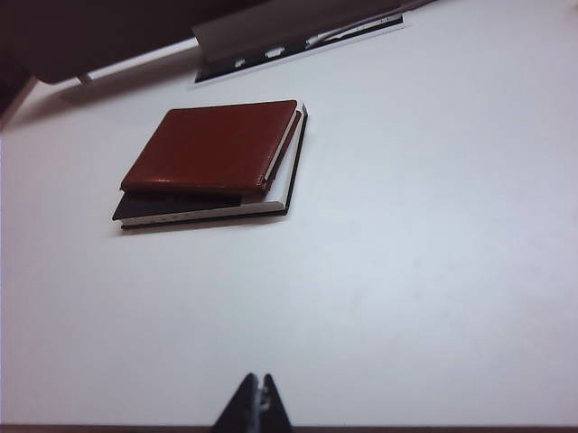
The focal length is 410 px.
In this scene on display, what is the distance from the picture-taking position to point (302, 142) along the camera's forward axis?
0.54m

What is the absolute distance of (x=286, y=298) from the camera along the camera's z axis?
404mm

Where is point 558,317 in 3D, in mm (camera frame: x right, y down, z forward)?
(199, 78, 311)

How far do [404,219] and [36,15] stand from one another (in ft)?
2.68

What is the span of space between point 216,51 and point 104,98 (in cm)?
25.6

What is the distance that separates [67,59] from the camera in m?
0.87

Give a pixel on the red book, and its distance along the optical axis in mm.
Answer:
(212,147), 524 mm

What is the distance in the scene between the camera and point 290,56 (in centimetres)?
68.8

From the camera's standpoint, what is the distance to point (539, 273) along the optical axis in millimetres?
335

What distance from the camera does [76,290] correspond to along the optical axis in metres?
0.52

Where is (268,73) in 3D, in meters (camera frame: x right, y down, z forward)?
(-0.042, -0.234, 0.679)

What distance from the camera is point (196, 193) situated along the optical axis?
0.51 m

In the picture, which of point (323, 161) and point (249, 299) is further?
point (323, 161)

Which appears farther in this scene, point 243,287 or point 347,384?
point 243,287

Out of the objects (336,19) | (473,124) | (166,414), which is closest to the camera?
(166,414)

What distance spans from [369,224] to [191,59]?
1.890 ft

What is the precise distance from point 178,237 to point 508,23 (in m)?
0.51

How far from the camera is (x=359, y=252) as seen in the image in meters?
0.41
